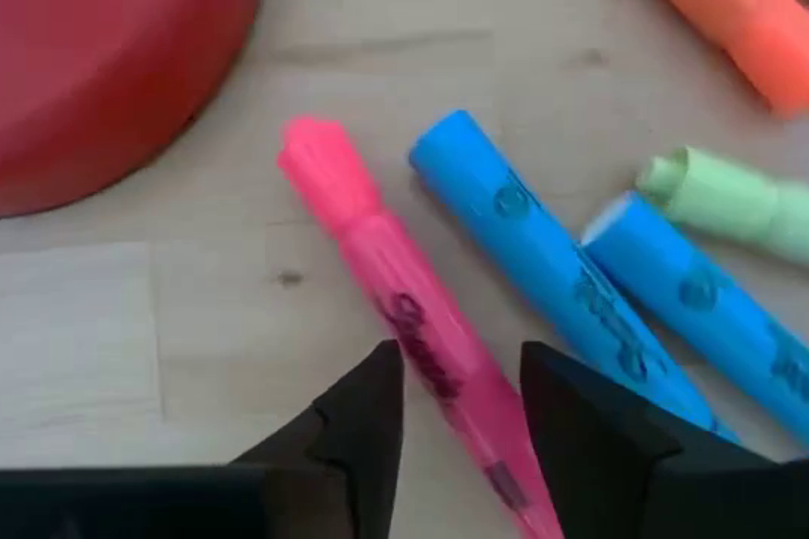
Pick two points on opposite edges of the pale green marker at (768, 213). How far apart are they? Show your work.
Actual size ≈ 1.8 cm
Edges: (757, 249), (780, 178)
Size in the image = √((780 - 757)² + (249 - 178)²) = 75 px
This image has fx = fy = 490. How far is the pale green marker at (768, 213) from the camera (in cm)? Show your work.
Depth = focal length × actual size / size in the image = 490 × 1.8 / 75 = 11.8 cm
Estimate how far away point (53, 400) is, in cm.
12.6
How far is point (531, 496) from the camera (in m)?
0.110
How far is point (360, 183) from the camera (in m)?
0.116
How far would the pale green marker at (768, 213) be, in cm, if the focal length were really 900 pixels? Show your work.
Depth = focal length × actual size / size in the image = 900 × 1.8 / 75 = 21.6 cm
